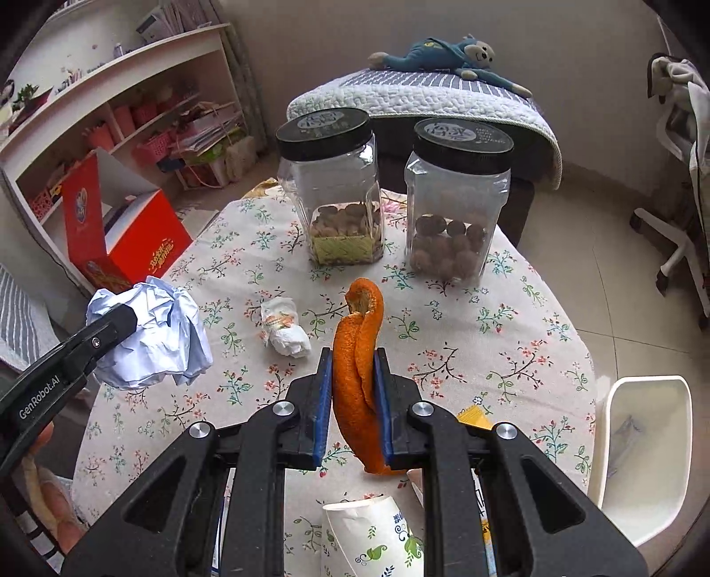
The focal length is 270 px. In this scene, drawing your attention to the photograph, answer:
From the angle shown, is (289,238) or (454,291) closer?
(454,291)

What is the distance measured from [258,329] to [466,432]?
26.0 centimetres

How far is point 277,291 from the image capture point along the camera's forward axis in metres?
0.31

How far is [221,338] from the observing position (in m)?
0.28

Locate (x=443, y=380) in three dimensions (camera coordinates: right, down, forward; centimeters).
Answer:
(7.9, 8.1, 22.9)

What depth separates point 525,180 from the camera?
425 millimetres

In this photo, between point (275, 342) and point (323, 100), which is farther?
point (323, 100)

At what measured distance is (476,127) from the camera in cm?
20.5

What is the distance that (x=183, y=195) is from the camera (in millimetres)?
1108

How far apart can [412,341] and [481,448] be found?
19.3cm

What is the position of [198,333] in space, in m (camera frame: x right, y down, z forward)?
(-0.095, 0.026, 0.145)

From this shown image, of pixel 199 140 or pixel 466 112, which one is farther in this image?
pixel 199 140

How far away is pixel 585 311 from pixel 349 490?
0.67 m

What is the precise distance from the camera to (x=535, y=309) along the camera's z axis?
26.4 cm

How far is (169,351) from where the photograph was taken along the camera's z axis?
132 millimetres

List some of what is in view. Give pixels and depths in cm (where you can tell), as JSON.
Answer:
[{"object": "small crumpled white wrapper", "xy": [284, 329], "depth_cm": 24.4}, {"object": "paper cup", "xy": [373, 538]}, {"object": "long orange peel", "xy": [357, 354], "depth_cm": 10.8}, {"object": "white waste bin", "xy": [643, 452]}, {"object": "yellow packet", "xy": [475, 417], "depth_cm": 19.2}]

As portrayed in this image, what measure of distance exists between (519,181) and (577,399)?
0.41 m

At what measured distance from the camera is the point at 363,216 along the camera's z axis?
274 mm
